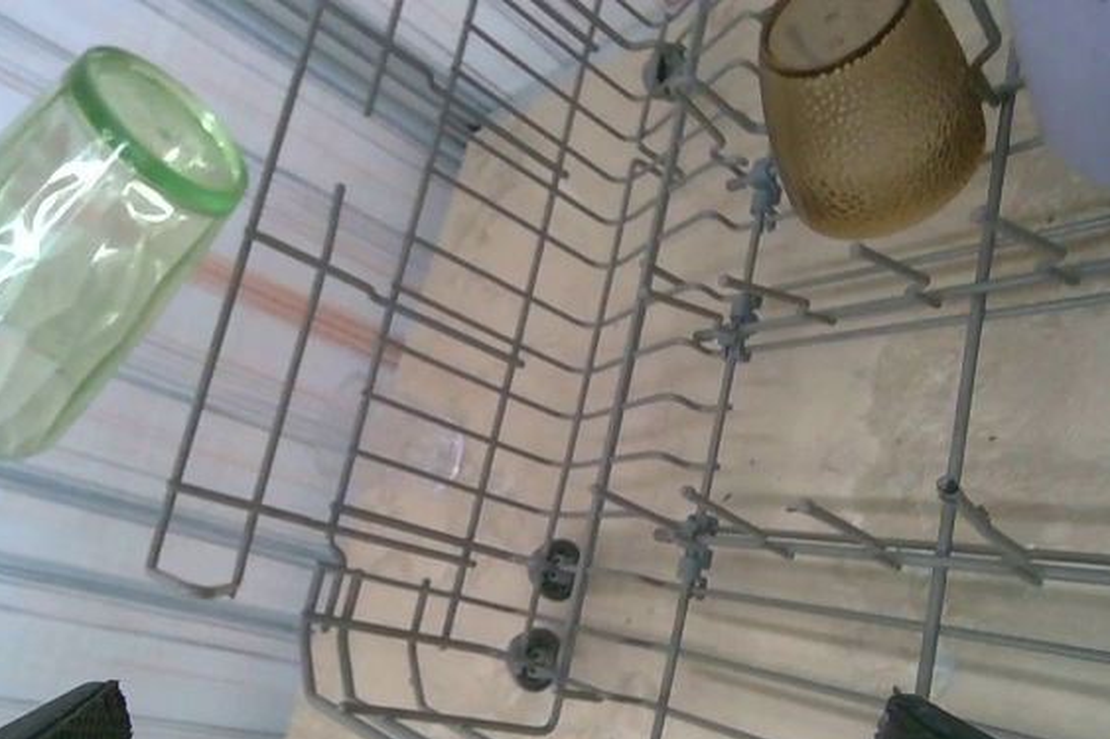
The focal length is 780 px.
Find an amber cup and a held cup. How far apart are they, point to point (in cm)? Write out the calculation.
Amber cup: at (872, 99), depth ~ 25.7 cm
Held cup: at (54, 278), depth ~ 24.2 cm
Gap across the image ~ 27.2 cm
Depth gap = 25.7 - 24.2 = 1.5 cm
Straight-line distance = sqrt(gap across the image**2 + depth gap**2) = sqrt(27.2**2 + 1.5**2) = 27.2 cm
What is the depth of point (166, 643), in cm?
70.9
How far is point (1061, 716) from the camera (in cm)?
25.6
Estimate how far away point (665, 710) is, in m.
0.345
